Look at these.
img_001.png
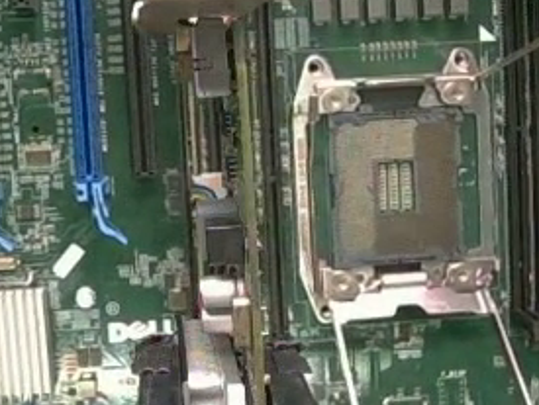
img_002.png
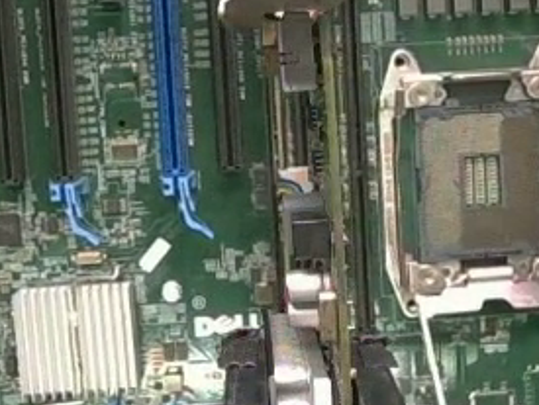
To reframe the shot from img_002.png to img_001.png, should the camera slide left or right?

Right

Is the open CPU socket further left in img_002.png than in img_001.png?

No

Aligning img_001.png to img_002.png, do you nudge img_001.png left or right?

Right

